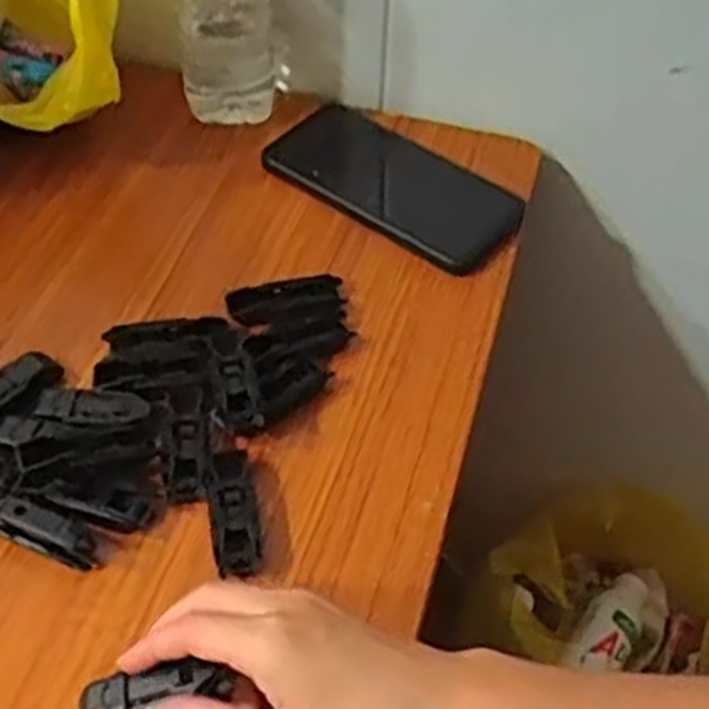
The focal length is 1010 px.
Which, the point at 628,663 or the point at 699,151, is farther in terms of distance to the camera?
the point at 628,663

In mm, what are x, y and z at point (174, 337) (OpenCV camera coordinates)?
(-98, -10, 557)

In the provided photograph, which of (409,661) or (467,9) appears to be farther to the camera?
(467,9)

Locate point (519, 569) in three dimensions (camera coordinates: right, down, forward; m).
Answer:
(0.149, 0.193, 0.906)

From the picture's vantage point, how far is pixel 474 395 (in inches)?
21.72

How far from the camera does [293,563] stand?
482 mm

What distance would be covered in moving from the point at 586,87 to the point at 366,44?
175mm

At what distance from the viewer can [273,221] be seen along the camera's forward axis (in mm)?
650

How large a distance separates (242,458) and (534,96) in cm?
47.2

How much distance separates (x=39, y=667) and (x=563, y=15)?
52.1cm

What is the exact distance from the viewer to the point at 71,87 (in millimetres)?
595

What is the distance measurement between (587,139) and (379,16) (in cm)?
23.5

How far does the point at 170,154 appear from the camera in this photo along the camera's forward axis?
0.74 m

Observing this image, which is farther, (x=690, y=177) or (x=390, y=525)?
(x=690, y=177)

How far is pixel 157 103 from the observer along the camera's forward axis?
726mm

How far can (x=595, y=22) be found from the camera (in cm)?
67.8

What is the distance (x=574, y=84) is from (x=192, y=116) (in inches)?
11.72

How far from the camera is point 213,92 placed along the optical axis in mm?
703

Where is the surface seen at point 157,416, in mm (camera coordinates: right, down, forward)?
(-102, 32, 528)

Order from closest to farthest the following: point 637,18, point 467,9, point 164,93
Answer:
point 637,18
point 164,93
point 467,9

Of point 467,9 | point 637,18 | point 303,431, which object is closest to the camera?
point 303,431

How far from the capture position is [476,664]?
38.5 cm

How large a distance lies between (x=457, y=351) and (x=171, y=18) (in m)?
0.31
